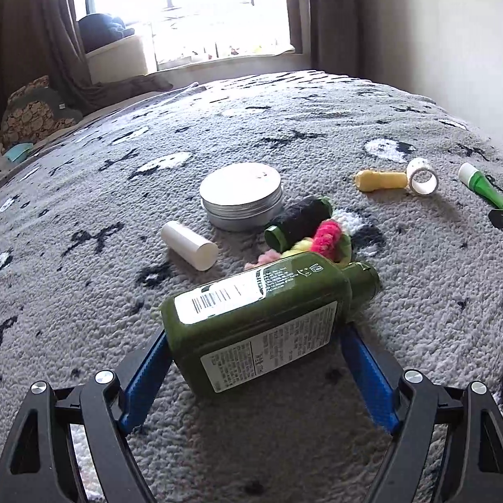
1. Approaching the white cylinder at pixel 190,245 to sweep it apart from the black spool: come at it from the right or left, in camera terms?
right
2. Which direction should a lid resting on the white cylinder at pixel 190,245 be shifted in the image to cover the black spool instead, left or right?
right
